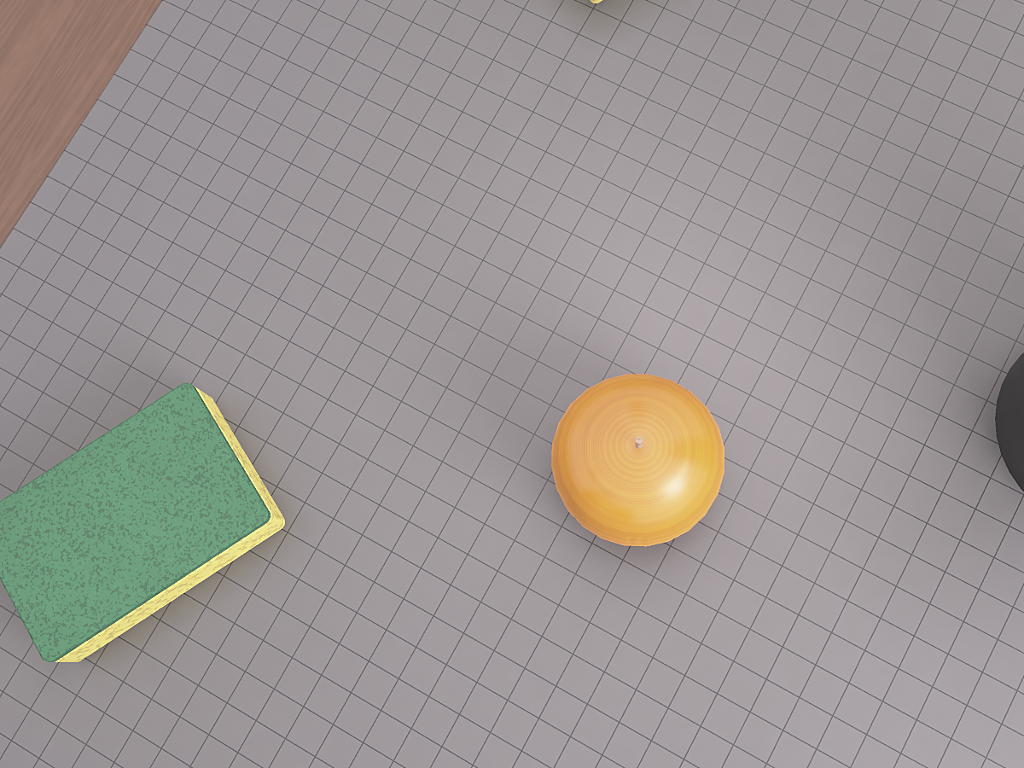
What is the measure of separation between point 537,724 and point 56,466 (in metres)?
0.224

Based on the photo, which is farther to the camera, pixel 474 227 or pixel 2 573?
pixel 474 227

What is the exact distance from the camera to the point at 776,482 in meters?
0.500

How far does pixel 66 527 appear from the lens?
49.2 cm

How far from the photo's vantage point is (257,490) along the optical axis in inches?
19.54

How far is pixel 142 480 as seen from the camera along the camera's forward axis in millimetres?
494

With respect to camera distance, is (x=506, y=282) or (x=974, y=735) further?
(x=506, y=282)

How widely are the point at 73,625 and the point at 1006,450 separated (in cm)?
38.3

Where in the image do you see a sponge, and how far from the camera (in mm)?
[130,524], 490 mm

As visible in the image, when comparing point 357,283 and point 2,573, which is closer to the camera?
point 2,573

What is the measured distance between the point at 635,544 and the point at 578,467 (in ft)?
0.130

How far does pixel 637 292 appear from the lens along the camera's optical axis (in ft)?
1.718

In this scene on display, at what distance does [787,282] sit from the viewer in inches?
20.43

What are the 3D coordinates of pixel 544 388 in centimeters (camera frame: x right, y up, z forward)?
(1.4, -0.2, 51.7)

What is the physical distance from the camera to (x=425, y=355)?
1.724 ft

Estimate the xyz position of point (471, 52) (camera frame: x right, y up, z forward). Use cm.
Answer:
(-1.9, 15.4, 55.7)

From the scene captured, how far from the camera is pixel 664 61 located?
21.54 inches

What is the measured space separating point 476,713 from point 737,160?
264mm
